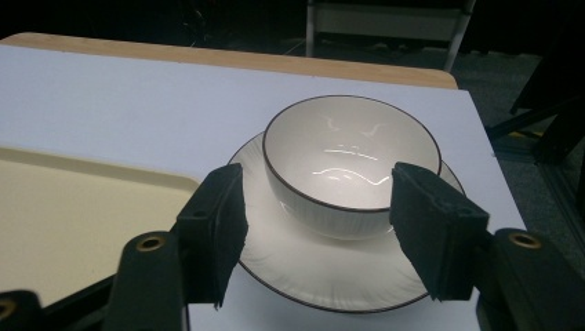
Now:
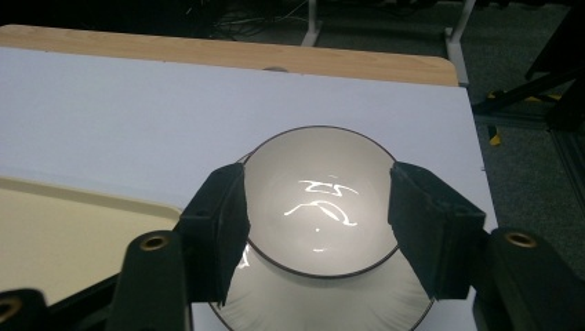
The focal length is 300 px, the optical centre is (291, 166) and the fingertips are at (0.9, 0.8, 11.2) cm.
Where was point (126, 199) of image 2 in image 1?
[139, 167]
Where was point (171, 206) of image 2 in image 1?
[186, 174]
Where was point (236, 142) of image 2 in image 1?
[243, 126]
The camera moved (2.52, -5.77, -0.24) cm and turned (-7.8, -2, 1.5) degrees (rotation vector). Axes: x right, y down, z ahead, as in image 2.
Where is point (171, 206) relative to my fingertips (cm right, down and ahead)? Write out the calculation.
In image 1: (186, 174)
Lens distortion: small
With the camera's turn undone = (186, 174) rotated by (7.8, 2, -1.5) degrees = (197, 136)
Disparity in y = 136 - 206 = -70 px
Pixels from centre = 136 - 166 = -30 px
Depth = (focal length * move down - pixels from centre * move ahead) / disparity = (300 * (-5.77) - (-30) * (-0.24)) / (-70) = (-1731 - 7.2) / (-70) = -1738.2 / (-70) = 24.8 cm
Right of the camera = (x - centre x) * depth / focal length = (171 - 291) * 24.8 / 300 = -9.9 cm
Down from the camera = (y - centre y) * depth / focal length = (206 - 166) * 24.8 / 300 = 3.3 cm
From the fingertips = (right, down, depth) - fingertips = (-9.9, 3.3, 24.8) - (0.9, 0.8, 11.2) = (-10.8, 2.5, 13.6) cm
Between the fingers? no
